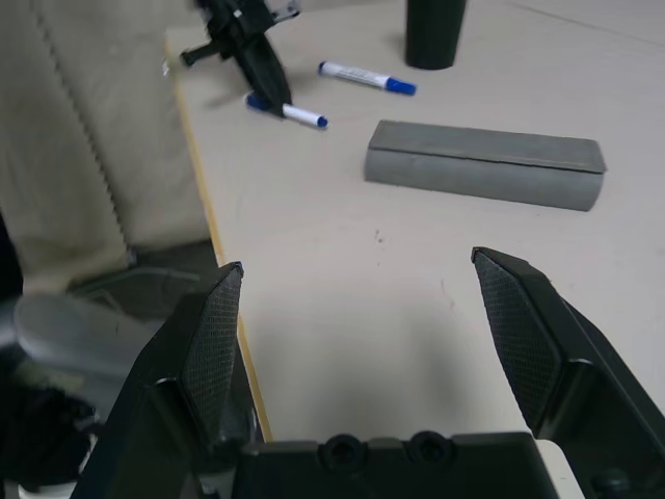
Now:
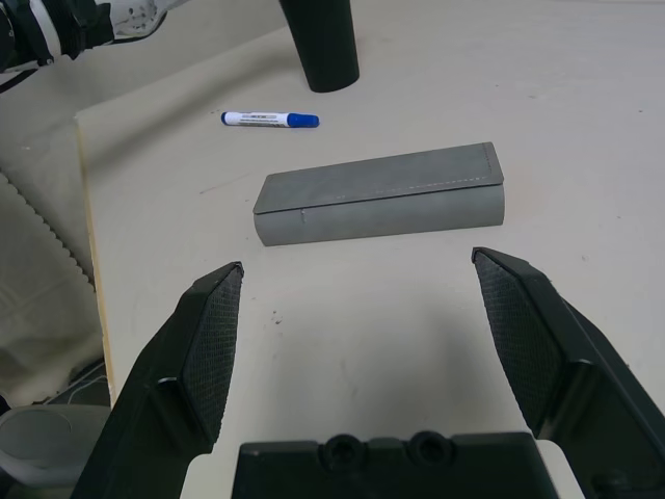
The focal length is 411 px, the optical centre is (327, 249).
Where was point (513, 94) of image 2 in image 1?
[601, 112]
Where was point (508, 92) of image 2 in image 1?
[597, 109]
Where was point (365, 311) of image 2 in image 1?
[461, 252]
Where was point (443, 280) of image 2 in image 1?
[532, 243]
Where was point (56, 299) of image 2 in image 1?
[75, 209]
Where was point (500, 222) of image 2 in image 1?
[587, 209]
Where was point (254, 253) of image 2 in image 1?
[355, 184]
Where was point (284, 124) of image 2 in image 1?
[381, 86]
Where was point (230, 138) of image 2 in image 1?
[326, 85]
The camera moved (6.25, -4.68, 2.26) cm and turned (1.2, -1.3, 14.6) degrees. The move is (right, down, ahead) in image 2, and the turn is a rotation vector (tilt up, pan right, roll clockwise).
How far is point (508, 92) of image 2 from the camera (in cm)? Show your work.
Same point in image 1: (597, 109)
Lens distortion: small
Corrected for the turn = (597, 109) rotated by (-1.2, 1.3, -14.6) degrees = (565, 52)
Shift in x = 565 - 508 = 57 px
Pixels from centre = 565 - 327 = 238 px
Depth = (focal length * move right - pixels from centre * move ahead) / shift = (411 * 6.25 - 238 * 2.26) / 57 = (2568.75 - 537.88) / 57 = 2030.87 / 57 = 35.6 cm
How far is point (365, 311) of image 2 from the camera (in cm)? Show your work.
Same point in image 1: (461, 252)
Lens distortion: small
Corrected for the turn = (461, 252) rotated by (-1.2, 1.3, -14.6) degrees = (469, 225)
Shift in x = 469 - 365 = 104 px
Pixels from centre = 469 - 327 = 142 px
Depth = (focal length * move right - pixels from centre * move ahead) / shift = (411 * 6.25 - 142 * 2.26) / 104 = (2568.75 - 320.92) / 104 = 2247.83 / 104 = 21.6 cm
